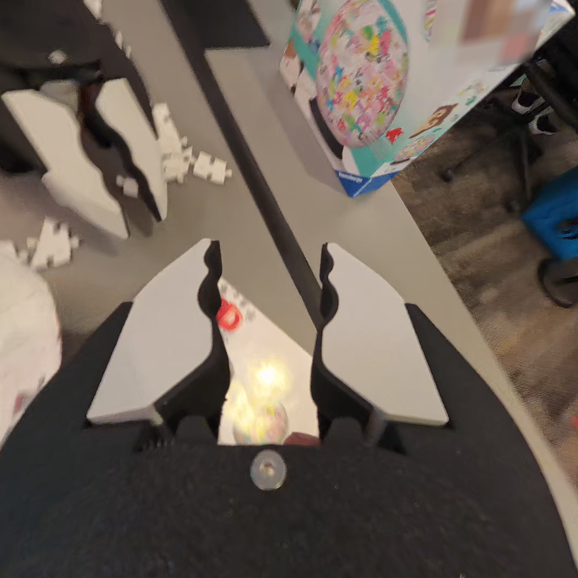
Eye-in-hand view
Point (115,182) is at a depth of 10in.
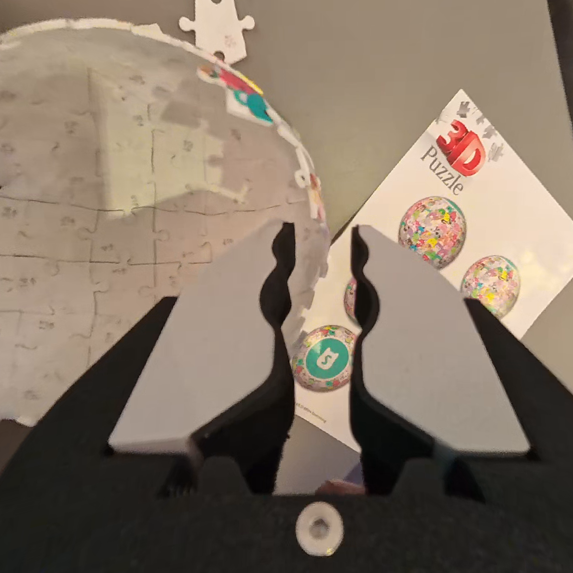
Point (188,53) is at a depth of 4in.
